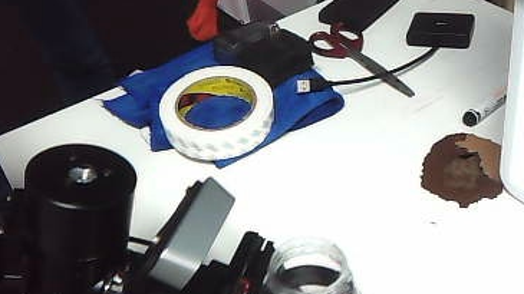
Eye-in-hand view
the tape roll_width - 0.12 m.
